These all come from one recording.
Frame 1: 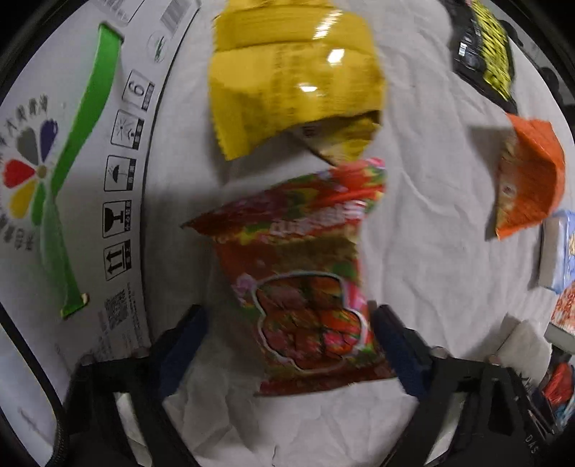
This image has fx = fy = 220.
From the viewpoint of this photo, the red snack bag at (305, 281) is 0.08 meters away.
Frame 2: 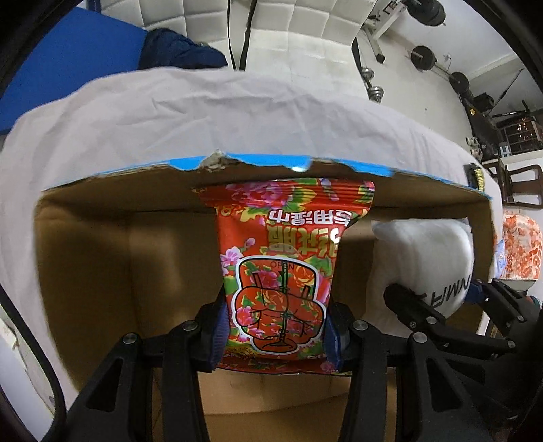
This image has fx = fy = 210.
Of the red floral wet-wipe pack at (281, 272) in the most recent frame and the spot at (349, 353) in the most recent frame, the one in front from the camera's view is the spot at (349, 353) in the most recent frame.
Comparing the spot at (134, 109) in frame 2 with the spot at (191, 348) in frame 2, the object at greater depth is the spot at (134, 109) in frame 2.
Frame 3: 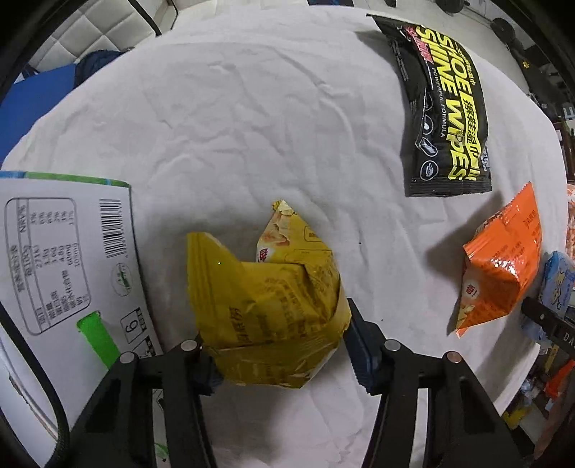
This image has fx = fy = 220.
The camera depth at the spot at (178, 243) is 0.09 meters.
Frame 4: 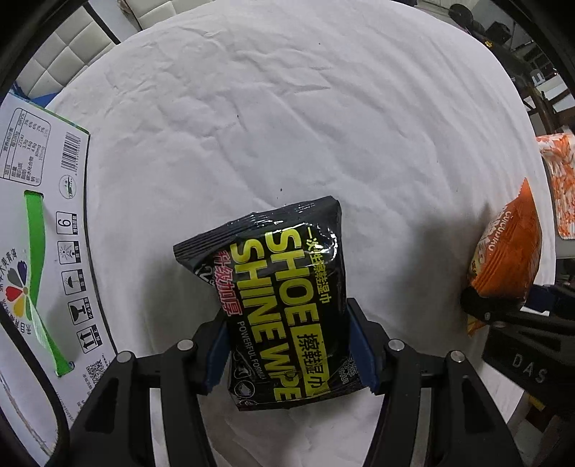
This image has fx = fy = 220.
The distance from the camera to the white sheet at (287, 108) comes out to 0.10 meters.
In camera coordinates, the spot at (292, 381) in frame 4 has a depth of 0.09 meters.
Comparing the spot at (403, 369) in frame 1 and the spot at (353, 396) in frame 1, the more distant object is the spot at (353, 396) in frame 1.
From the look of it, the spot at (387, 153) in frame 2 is 0.19 meters from the camera.
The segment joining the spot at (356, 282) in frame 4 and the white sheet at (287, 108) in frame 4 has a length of 0.09 meters.
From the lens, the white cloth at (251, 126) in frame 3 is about 0.08 meters away.
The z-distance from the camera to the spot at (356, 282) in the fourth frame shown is 0.10 meters.
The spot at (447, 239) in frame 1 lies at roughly 0.08 meters from the camera.
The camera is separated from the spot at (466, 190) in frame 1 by 0.07 meters.
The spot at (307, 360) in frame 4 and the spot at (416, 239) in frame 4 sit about 0.08 meters from each other.
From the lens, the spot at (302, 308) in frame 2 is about 0.09 meters away.
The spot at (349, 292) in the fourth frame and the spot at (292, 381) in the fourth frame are 0.05 meters apart.
